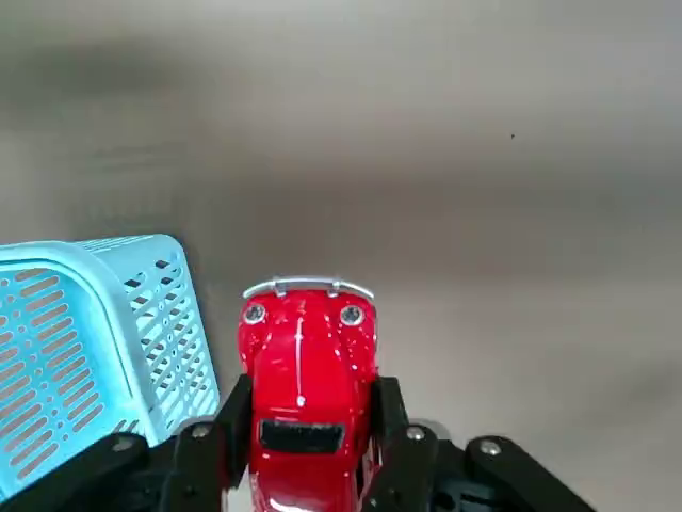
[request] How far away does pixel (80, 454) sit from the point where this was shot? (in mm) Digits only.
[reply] 99
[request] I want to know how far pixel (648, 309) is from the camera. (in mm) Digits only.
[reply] 454
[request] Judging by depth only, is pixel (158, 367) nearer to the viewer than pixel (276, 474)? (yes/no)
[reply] no
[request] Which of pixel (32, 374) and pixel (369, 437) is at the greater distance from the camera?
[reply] pixel (32, 374)
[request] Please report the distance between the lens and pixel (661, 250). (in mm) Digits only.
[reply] 432
